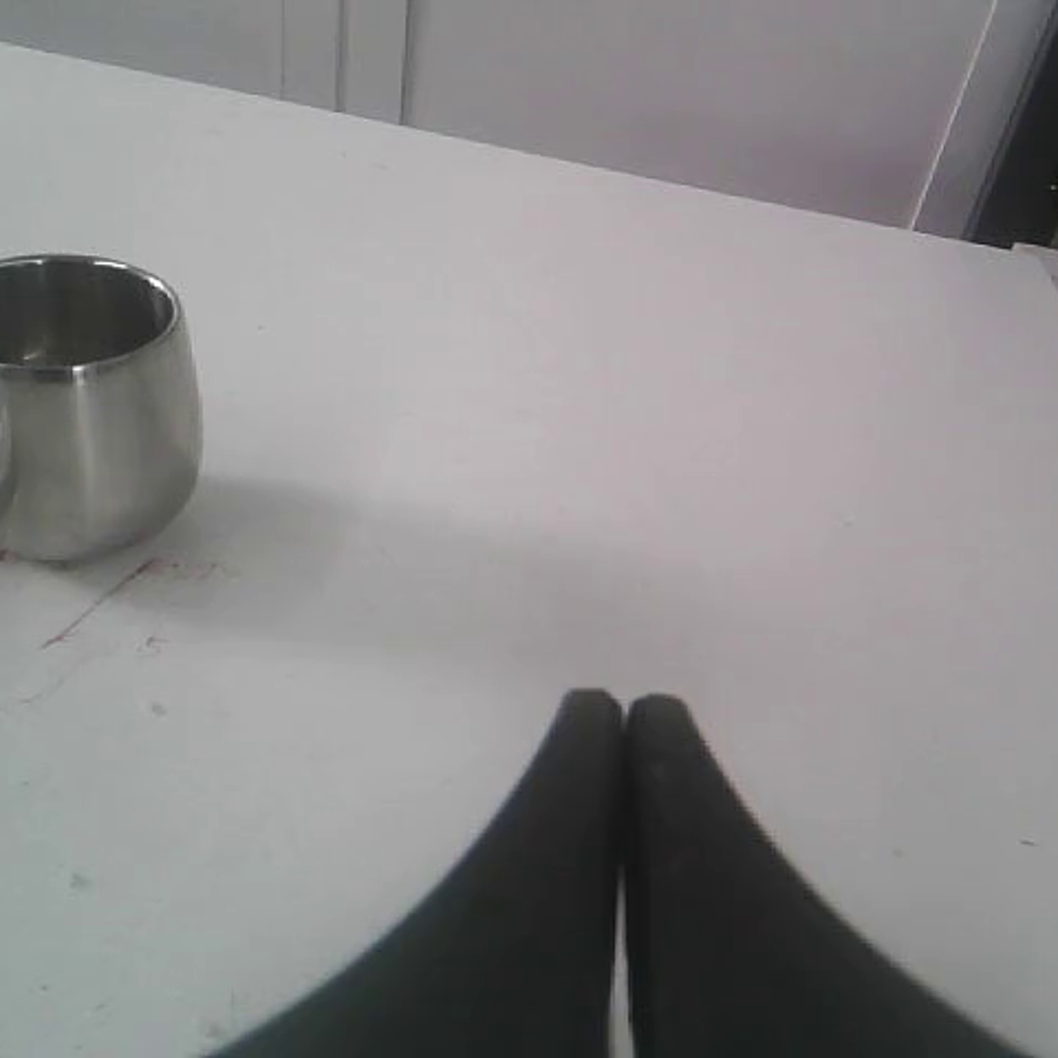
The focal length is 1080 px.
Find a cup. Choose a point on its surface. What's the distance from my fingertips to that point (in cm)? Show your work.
Where the fingertips would meet: at (620, 767), depth ≈ 12.0 cm
Cup: at (62, 413), depth ≈ 31.9 cm
Ahead = object depth − fingertip depth = 31.9 − 12.0 = 19.9 cm
Right of the fingertips ≈ -16.3 cm
Down from the fingertips ≈ -5.1 cm
Straight-line distance = √(ahead² + right² + down²) = √(19.9² + (-16.3)² + (-5.1)²) = 26.2 cm
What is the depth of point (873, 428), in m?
0.526
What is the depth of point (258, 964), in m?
0.267
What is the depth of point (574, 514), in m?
0.433
